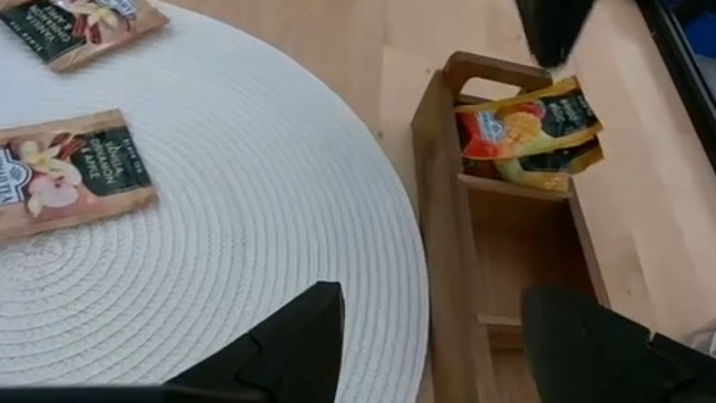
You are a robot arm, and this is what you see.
The end effector reaches the tea sachet near column 529, row 131 with its fingertips after moving 6.7 centimeters to the right, 0.7 centimeters up and 16.2 centimeters forward.
The wooden tray near column 450, row 239 lies roughly 13.4 centimeters from the fingertips.
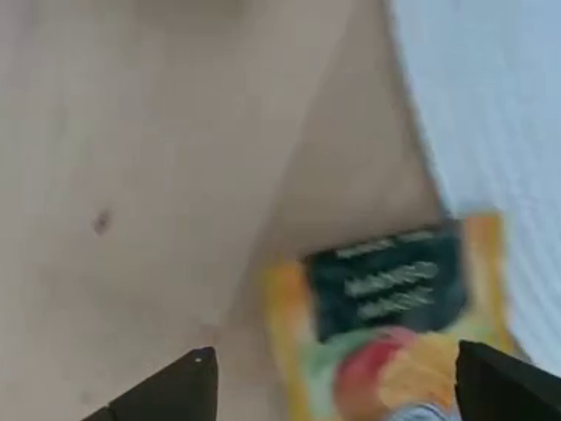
The tan sachet near column 392, row 356 lies roughly 2.2 centimeters from the fingertips.
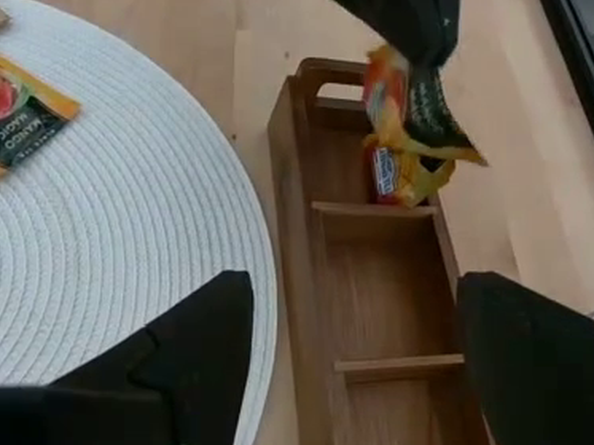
The wooden tray near column 300, row 271 lies roughly 14.8 centimeters from the fingertips.
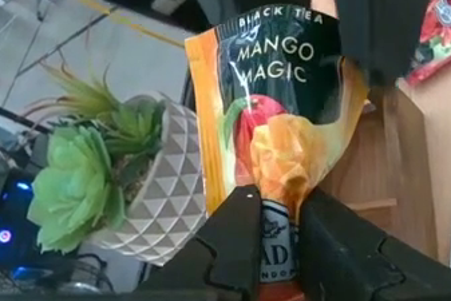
The sachet near column 283, row 173 lies roughly 1.9 centimeters from the fingertips.
